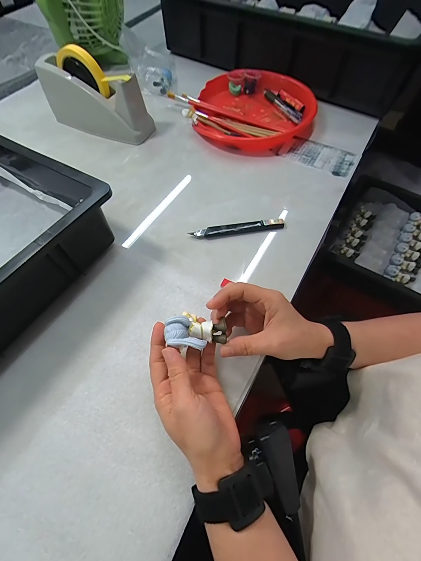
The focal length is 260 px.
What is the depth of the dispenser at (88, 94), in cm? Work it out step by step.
Endpoints: (35, 66), (155, 129)
Real span ≈ 25.9 cm
Span in the image = √((155 − 35)² + (129 − 66)²) = 136 px
Distance = focal length × real span ÷ span in the image = 260 × 25.9 ÷ 136 = 49.5 cm
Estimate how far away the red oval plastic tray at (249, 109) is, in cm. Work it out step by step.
Endpoints: (193, 125), (312, 124)
Real span ≈ 24.5 cm
Span in the image = √((312 − 193)² + (125 − 124)²) = 119 px
Distance = focal length × real span ÷ span in the image = 260 × 24.5 ÷ 119 = 53.5 cm
